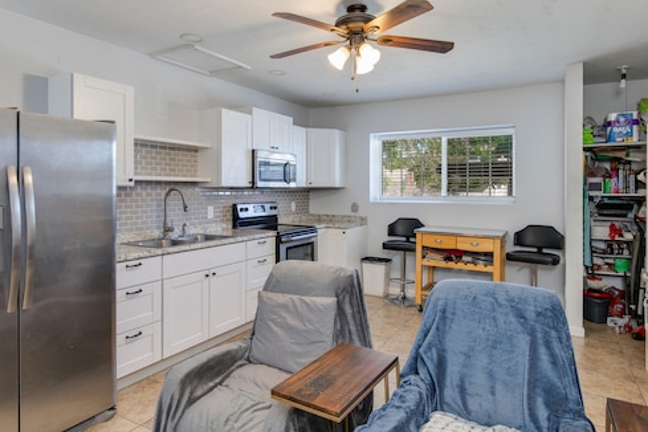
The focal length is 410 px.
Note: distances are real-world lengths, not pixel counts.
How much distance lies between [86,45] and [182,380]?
8.63ft

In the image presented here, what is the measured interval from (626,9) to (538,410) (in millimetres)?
2518

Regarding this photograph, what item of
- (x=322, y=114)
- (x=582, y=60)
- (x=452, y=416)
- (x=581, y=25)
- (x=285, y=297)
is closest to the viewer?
(x=452, y=416)

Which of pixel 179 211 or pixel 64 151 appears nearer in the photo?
pixel 64 151

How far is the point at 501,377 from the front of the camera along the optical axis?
1.61m

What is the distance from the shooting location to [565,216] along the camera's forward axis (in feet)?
13.9

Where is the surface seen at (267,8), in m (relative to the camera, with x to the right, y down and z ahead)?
(-0.36, -1.32, 2.56)

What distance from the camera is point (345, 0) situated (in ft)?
7.92

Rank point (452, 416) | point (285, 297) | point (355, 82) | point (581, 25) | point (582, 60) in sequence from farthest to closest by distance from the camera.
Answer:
point (355, 82), point (582, 60), point (581, 25), point (285, 297), point (452, 416)

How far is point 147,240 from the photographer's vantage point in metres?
3.45

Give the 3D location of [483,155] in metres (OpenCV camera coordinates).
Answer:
(1.88, -0.72, 4.80)

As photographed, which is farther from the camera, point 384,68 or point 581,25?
point 384,68

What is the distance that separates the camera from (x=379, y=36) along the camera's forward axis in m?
2.54

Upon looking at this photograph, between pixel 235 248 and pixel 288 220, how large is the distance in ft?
5.79

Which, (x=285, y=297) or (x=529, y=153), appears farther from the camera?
(x=529, y=153)

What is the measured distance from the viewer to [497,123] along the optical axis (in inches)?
181

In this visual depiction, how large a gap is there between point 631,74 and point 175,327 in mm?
4692

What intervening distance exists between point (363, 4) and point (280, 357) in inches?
81.0

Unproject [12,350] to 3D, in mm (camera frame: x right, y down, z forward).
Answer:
(-1509, 650, 2003)

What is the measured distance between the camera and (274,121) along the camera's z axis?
450 centimetres

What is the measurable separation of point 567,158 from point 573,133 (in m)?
0.23

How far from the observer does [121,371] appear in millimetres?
2745

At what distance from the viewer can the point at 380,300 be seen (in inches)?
195
